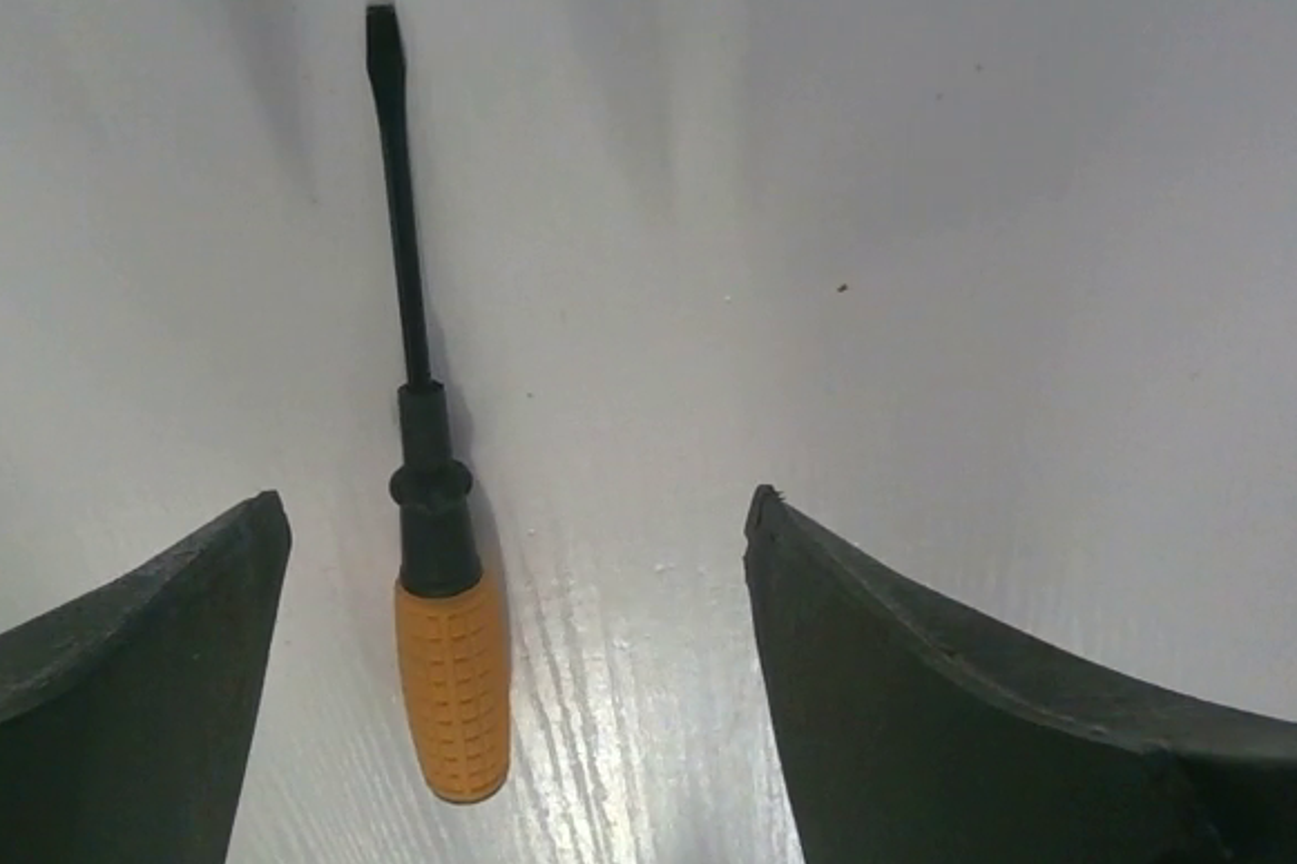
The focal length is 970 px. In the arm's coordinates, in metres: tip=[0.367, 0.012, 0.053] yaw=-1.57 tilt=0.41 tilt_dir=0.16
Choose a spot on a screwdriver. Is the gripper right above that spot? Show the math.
Screwdriver: pixel (429, 478)
Going straight down, the gripper lands at: (530, 385)
Gap right in the image ≈ -0.020 m
Gap up in the image ≈ -0.017 m
Image right, in the arm's axes = (cos(yaw), sin(yaw)) = (cos(-1.57), sin(-1.57)) = (0.001, -1.000)
Image up, in the arm's axes = (-sin(yaw), cos(yaw)) = (1.000, 0.001)
Move = gap right · image right + gap up · image up = -0.020 · (0.001, -1.000) + (-0.017) · (1.000, 0.001) = (-0.017, 0.020) m
Goal = tip + move = (0.367, 0.012) + (-0.017, 0.020) = (0.350, 0.032) m
Length of the move = √((-0.017)² + 0.020²) = 0.026 m
Lined up (within 0.02 m)? 0.026 ≥ 0.02, so no
